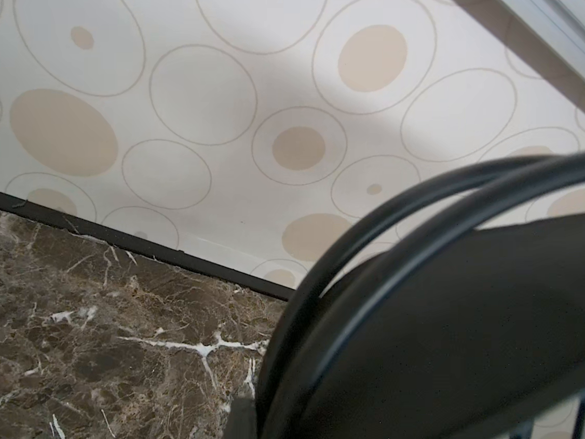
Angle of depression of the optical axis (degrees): 40
